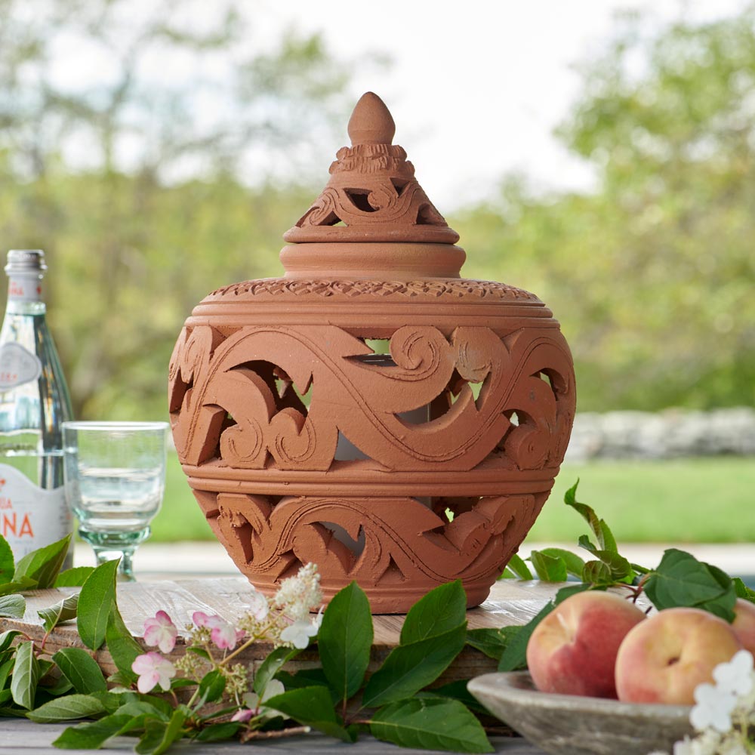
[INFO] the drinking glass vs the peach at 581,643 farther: drinking glass
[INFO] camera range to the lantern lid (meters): 1.36
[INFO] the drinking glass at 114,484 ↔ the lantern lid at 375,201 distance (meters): 0.36
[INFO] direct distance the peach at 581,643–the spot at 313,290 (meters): 0.36
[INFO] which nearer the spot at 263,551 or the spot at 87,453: spot at 263,551
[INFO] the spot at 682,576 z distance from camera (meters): 1.09
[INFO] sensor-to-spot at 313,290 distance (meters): 1.28
